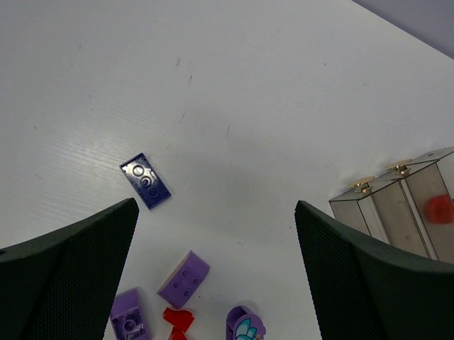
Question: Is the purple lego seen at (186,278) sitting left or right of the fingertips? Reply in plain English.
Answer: To grasp the purple lego seen at (186,278), the jaws have to slide left.

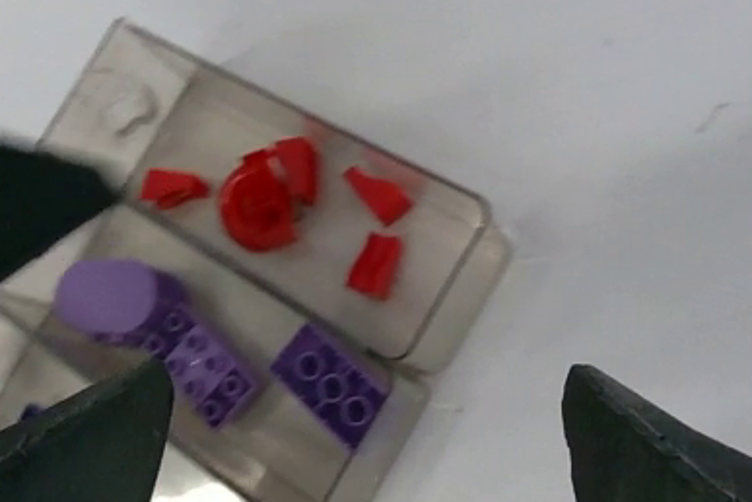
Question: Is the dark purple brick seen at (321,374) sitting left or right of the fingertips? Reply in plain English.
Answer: To grasp the dark purple brick seen at (321,374), the jaws have to slide left.

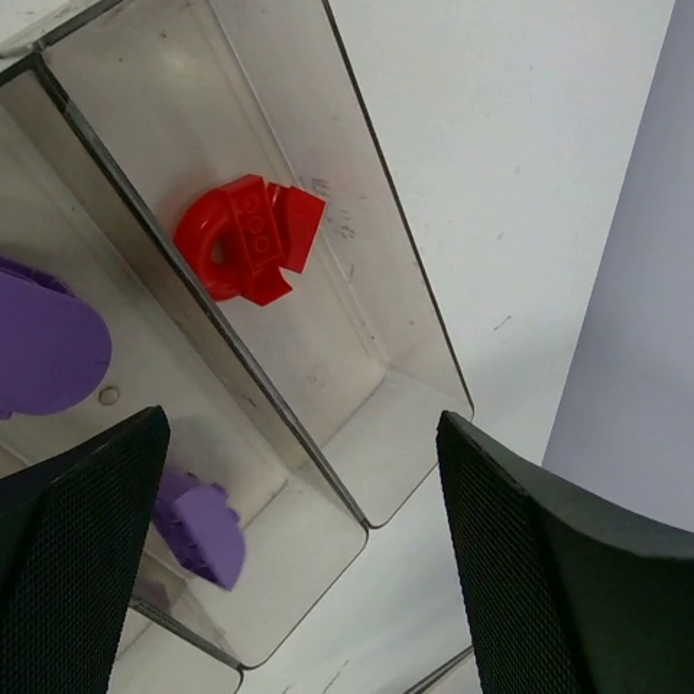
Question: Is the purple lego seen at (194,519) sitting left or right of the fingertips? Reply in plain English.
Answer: To grasp the purple lego seen at (194,519), the jaws have to slide left.

